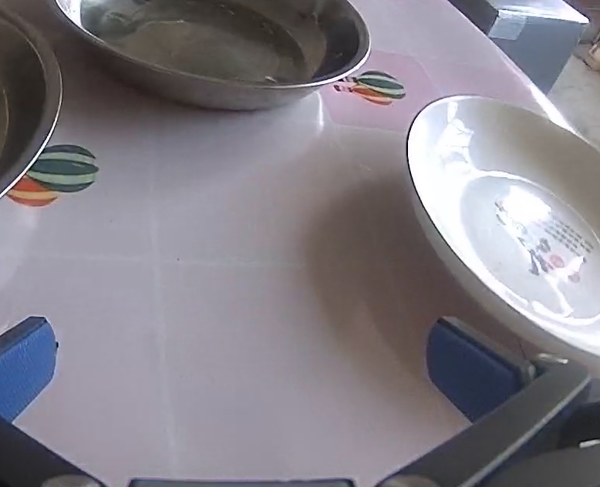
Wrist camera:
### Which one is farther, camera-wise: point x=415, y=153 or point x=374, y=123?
The more distant is point x=374, y=123.

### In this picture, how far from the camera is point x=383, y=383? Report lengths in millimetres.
The depth is 216 mm.

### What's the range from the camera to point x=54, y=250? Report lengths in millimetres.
It's 208 mm away.

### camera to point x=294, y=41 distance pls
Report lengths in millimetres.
Close to 361 mm.

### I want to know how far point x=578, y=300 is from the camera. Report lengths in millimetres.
Close to 272 mm.

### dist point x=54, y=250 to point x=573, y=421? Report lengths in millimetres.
Estimated: 188 mm.

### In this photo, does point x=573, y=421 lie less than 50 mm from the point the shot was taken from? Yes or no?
No

